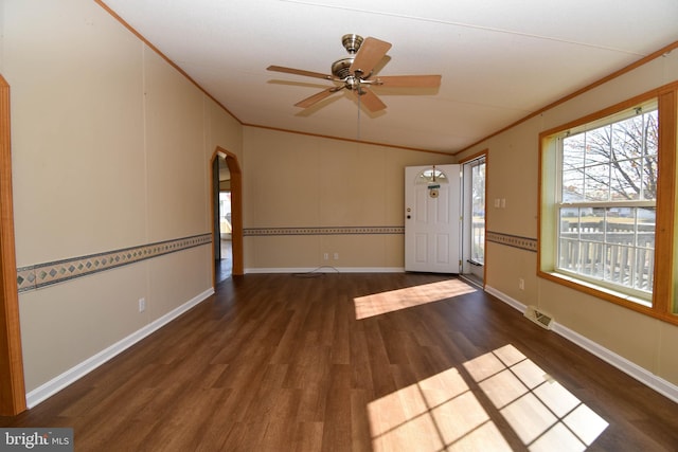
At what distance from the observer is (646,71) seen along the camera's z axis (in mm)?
2119

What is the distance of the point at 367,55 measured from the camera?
6.00ft

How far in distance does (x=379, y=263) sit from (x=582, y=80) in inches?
159

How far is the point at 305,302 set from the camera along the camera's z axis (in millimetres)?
3967

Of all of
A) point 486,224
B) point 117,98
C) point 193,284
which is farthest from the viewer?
point 486,224

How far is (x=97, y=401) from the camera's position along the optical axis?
187cm

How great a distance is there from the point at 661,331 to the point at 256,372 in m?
2.75

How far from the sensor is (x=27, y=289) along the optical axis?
5.83 feet

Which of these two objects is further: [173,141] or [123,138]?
[173,141]

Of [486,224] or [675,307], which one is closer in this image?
[675,307]

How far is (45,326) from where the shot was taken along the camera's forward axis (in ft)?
6.20

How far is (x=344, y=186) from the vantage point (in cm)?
579

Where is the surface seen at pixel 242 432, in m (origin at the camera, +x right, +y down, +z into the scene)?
(-0.51, 1.09, 1.62)

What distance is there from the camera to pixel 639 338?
216 cm

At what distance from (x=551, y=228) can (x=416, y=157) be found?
302cm

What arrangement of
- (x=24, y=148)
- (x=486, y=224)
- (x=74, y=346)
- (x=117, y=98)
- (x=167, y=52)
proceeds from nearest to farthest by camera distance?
(x=24, y=148) < (x=74, y=346) < (x=117, y=98) < (x=167, y=52) < (x=486, y=224)

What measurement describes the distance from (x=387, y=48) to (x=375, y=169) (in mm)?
4060

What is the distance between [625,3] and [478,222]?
392cm

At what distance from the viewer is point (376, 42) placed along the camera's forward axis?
5.51 feet

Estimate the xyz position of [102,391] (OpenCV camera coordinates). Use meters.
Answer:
(-1.53, 1.06, 1.98)

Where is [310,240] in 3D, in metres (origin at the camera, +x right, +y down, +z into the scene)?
(-0.53, 0.28, 5.83)

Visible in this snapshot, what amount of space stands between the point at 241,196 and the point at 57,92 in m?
3.64

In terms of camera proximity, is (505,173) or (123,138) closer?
(123,138)
